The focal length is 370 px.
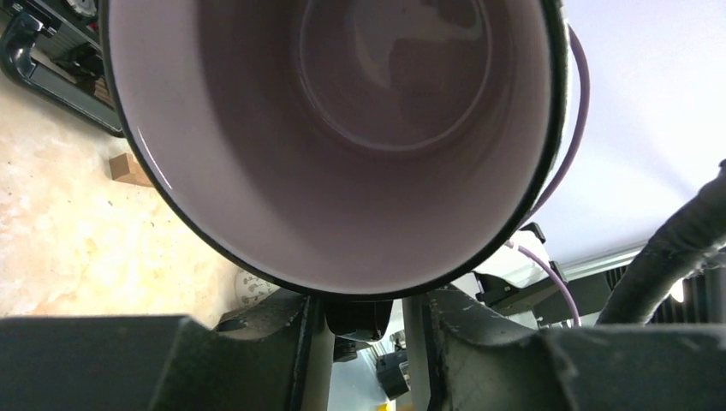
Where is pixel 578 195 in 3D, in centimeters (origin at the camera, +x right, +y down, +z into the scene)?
(47.3, -2.3, 83.2)

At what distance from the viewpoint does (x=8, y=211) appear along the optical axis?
30.1cm

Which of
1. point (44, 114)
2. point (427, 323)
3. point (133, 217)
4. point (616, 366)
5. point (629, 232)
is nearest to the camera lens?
point (616, 366)

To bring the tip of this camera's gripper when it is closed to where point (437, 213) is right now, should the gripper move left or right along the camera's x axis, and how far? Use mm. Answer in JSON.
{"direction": "right", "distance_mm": 19}

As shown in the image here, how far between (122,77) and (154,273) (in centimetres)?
40.9

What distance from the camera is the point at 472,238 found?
8.6 cm

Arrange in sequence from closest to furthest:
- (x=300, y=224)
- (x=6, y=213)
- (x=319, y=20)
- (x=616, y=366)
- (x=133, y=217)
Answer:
(x=616, y=366)
(x=300, y=224)
(x=319, y=20)
(x=6, y=213)
(x=133, y=217)

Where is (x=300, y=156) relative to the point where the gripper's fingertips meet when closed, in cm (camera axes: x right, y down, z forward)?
(-2.3, -3.6, -2.5)

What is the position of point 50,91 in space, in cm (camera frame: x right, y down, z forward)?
(-29.6, -10.6, 34.0)

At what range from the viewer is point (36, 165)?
336 millimetres

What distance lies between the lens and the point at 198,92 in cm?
10.0

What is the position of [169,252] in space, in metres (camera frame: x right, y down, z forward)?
(-0.248, 0.058, 0.456)

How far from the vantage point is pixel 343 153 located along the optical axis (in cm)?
13.2

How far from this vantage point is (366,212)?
11.4cm

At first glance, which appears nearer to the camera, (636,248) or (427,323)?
(427,323)

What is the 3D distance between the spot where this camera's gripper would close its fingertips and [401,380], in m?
1.003

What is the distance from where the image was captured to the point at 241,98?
113mm

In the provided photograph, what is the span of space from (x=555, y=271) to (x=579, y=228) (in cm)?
44.7

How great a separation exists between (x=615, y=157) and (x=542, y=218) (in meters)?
0.198

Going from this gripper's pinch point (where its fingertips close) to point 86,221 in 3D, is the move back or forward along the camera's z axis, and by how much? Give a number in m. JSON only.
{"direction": "forward", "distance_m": 0.216}

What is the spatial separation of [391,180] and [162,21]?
7.7cm

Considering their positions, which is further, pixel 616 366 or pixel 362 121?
pixel 362 121

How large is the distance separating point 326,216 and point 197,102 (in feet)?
0.156

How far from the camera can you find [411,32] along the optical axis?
12.5cm

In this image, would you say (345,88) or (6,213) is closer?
(345,88)

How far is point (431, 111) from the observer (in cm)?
12.9

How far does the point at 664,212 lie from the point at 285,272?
1.021m
